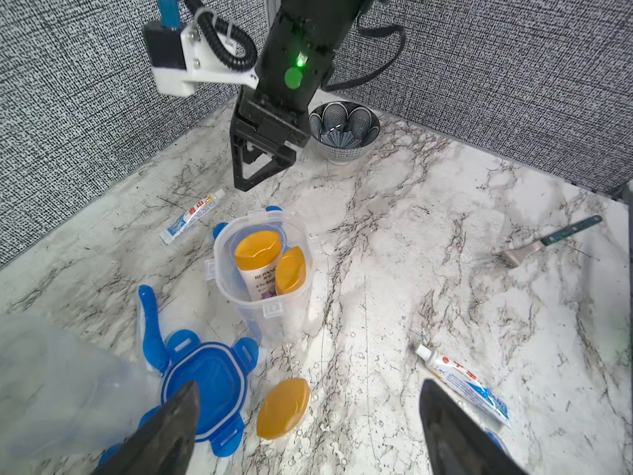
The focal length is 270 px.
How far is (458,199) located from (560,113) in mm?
237

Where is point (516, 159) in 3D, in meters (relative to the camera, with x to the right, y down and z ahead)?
(0.392, -0.143, 0.545)

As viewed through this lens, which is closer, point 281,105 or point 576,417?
point 281,105

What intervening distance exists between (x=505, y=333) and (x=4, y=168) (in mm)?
646

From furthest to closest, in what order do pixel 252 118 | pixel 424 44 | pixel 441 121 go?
pixel 441 121, pixel 424 44, pixel 252 118

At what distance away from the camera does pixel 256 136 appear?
23.5 cm

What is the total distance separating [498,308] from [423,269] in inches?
3.67

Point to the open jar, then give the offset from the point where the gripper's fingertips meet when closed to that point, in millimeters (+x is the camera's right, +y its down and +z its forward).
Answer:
(264,267), offset (-40, -27, 132)

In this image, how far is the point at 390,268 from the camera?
1.158 ft

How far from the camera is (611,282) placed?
361 millimetres

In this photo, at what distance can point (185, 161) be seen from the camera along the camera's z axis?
0.440 metres

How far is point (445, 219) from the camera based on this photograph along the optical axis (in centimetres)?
40.1

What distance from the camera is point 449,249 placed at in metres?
0.374

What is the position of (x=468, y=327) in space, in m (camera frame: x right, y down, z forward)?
(0.176, 0.098, 0.318)

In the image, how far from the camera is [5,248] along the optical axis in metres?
0.344

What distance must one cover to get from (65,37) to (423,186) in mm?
528

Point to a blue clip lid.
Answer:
(203, 390)

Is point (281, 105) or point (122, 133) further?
point (122, 133)

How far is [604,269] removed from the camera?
0.371m
